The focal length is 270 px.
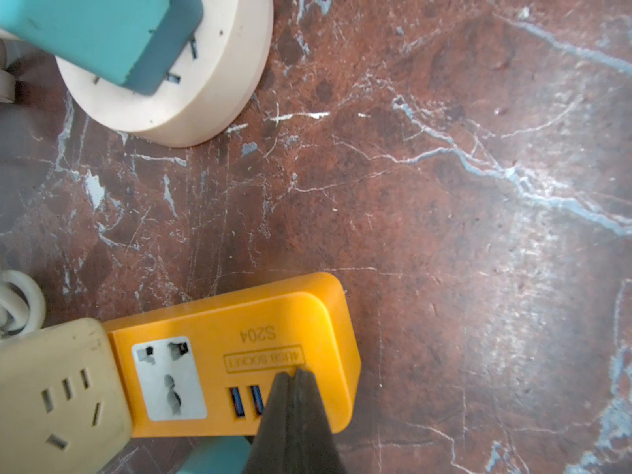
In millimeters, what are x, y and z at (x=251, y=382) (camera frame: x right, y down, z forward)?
(-25, 52, 99)

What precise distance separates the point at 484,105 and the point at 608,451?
0.409ft

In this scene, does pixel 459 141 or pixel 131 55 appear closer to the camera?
pixel 131 55

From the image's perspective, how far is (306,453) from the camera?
0.203ft

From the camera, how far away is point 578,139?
0.098m

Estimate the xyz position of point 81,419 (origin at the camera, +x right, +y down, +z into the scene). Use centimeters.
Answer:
(-9.0, 6.5, 9.4)

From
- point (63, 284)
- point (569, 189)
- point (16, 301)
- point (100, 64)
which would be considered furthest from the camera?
point (63, 284)

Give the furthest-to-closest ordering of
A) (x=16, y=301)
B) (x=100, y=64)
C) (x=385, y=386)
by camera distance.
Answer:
(x=16, y=301) → (x=385, y=386) → (x=100, y=64)

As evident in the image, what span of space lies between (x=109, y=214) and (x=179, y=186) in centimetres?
5.5

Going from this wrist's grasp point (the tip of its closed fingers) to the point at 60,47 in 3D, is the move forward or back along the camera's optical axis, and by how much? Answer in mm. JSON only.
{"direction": "back", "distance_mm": 25}

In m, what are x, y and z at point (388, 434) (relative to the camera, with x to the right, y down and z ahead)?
(0.032, 0.083, 0.122)

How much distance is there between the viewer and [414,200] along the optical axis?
11.1cm

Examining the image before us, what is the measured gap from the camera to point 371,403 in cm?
12.3

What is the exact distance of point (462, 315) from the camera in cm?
11.1

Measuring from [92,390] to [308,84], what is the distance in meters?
0.150

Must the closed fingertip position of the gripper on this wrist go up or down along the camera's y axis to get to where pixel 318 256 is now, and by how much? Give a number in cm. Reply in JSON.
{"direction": "up", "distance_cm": 4.2}

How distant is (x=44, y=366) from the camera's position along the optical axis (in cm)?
8.8

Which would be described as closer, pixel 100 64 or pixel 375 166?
pixel 100 64

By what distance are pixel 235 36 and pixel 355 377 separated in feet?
0.424

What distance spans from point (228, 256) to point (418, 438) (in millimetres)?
116

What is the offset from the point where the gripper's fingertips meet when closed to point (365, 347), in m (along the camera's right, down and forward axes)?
(0.029, -0.004, 0.026)

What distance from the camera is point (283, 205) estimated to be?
0.408ft

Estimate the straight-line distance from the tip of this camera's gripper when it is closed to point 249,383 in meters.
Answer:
0.019

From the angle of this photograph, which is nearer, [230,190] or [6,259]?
[230,190]

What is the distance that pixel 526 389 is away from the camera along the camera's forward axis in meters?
0.108

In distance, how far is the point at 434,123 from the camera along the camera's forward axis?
10.7 centimetres

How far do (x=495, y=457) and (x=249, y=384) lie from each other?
0.102 m
